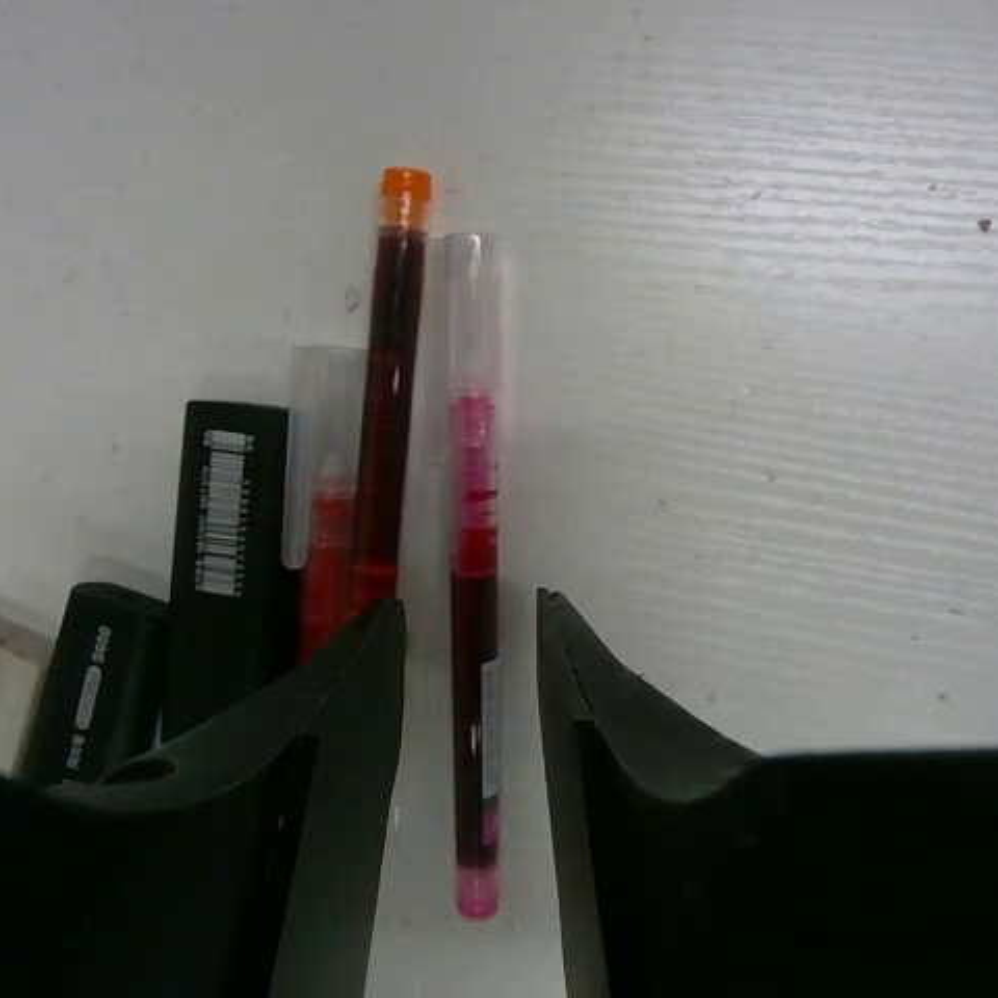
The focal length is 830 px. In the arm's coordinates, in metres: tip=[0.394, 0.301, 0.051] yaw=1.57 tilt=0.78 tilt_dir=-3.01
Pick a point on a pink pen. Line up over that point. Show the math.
Pink pen: pixel (475, 265)
Spot straight below the gripper: (482, 594)
Gap right in the picture ≈ -0.001 m
Gap up in the picture ≈ 0.064 m
Picture right, in the arm's axes = (cos(yaw), sin(yaw)) = (cos(1.57), sin(1.57)) = (0.001, 1.000)
Picture up, in the arm's axes = (-sin(yaw), cos(yaw)) = (-1.000, 0.001)
Move = gap right × picture right + gap up × picture up = -0.001 × (0.001, 1.000) + 0.064 × (-1.000, 0.001) = (-0.064, -0.001) m
Goal = tip + move = (0.394, 0.301) + (-0.064, -0.001) = (0.330, 0.300) m
Length of the move = √((-0.064)² + (-0.001)²) = 0.064 m
Lined up already (within 0.02 m)? 0.064 ≥ 0.02, so no
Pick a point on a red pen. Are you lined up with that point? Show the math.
Red pen: pixel (404, 196)
Spot straight below the gripper: (482, 594)
Gap right in the picture ≈ -0.013 m
Gap up in the picture ≈ 0.077 m
Picture right, in the arm's axes = (cos(yaw), sin(yaw)) = (cos(1.57), sin(1.57)) = (0.001, 1.000)
Picture up, in the arm's axes = (-sin(yaw), cos(yaw)) = (-1.000, 0.001)
Move = gap right × picture right + gap up × picture up = -0.013 × (0.001, 1.000) + 0.077 × (-1.000, 0.001) = (-0.077, -0.013) m
Goal = tip + move = (0.394, 0.301) + (-0.077, -0.013) = (0.317, 0.288) m
Length of the move = √((-0.077)² + (-0.013)²) = 0.078 m
Lined up (within 0.02 m)? 0.078 ≥ 0.02, so no
